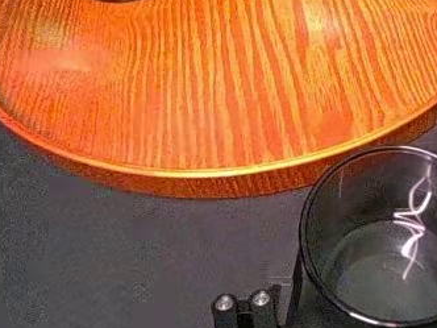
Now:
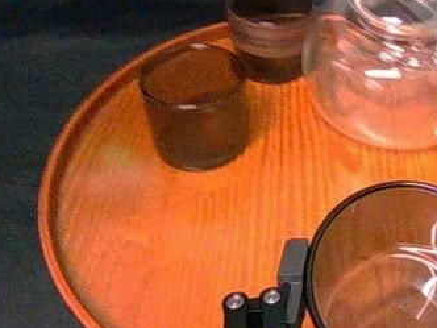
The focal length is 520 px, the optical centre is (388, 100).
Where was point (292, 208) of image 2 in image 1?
[237, 19]
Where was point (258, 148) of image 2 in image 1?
out of view
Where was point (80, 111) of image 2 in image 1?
out of view
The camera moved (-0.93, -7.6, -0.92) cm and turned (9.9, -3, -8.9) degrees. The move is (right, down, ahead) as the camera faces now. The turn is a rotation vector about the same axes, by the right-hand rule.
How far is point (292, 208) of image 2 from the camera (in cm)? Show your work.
Same point in image 1: (237, 19)
Lens distortion: small
Without the rotation = (237, 19) rotated by (-9.9, 3, 8.9) degrees = (275, 90)
Shift in y = 90 - 208 = -118 px
Pixels from centre = 90 - 100 = -10 px
Depth = (focal length × move down - pixels from centre × move ahead) / shift = (520 × (-7.6) - (-10) × (-0.92)) / (-118) = (-3952 - 9.2) / (-118) = -3961.2 / (-118) = 33.6 cm
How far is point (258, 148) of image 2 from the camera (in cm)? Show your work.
Same point in image 1: out of view, so can't triangulate
Depth by eye ≈ 36.9 cm
